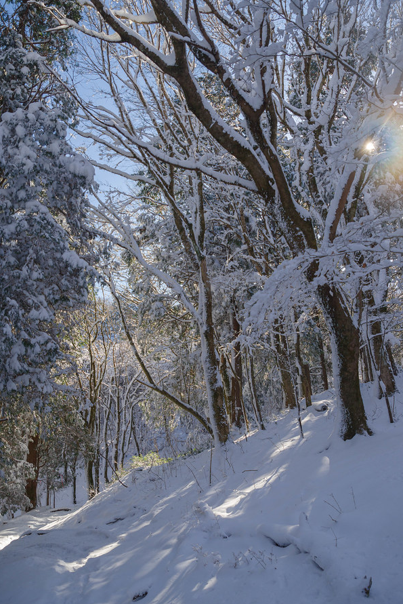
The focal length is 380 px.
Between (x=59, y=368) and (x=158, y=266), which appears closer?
(x=59, y=368)

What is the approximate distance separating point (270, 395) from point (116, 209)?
2027 centimetres

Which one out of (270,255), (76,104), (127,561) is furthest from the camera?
(270,255)

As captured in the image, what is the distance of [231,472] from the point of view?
7.05 m

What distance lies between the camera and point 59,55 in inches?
354

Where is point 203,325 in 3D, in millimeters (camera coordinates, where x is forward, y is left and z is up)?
(8782, -47, -538)

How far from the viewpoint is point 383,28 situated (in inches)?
164

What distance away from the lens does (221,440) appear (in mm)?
8393

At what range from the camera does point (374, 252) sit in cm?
374

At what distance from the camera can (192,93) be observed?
5536mm

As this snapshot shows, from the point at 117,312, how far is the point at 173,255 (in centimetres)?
333

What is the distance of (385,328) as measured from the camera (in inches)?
217

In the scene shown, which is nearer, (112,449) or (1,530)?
(1,530)

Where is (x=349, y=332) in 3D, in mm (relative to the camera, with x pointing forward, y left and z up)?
(5250, -2037, -414)

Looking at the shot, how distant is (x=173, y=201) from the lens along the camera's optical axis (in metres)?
8.97

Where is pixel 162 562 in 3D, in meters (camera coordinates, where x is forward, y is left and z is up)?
(4.13, 0.41, -2.76)

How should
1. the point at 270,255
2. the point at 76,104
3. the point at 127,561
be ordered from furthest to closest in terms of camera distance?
the point at 270,255 > the point at 76,104 > the point at 127,561

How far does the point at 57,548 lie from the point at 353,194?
7354mm

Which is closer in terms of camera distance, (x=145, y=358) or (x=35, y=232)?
(x=35, y=232)

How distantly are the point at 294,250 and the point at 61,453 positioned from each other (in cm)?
1454

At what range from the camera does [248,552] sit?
3479 mm

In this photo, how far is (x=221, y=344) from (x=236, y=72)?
9171 mm

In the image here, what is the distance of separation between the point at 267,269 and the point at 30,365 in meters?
7.14
